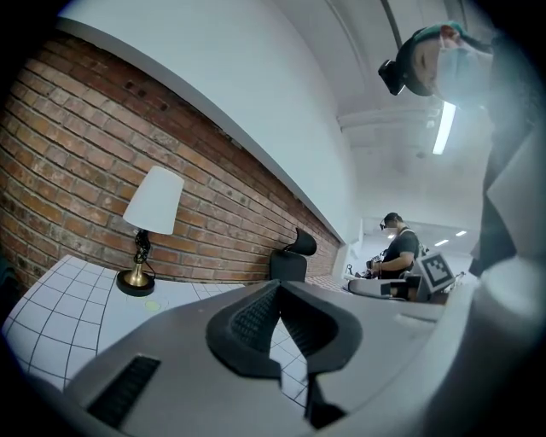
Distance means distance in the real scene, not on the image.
distance from the point at (x=296, y=203) to the point at (x=322, y=258) is roughly 1.130 meters
As the crow flies, the point at (x=222, y=210) to the point at (x=203, y=130) is 0.382 meters.
The point at (x=193, y=253) is at a depth of 0.504 meters.
From the viewpoint of this photo, the point at (x=203, y=130) is 0.463 meters away.
The camera sees the point at (x=293, y=125) at a depth of 0.701 meters.
A straight line from the point at (x=193, y=253) to the point at (x=293, y=125) would be 0.897 meters long.
In this image, the depth of the point at (x=322, y=258) is roughly 1.777 meters.
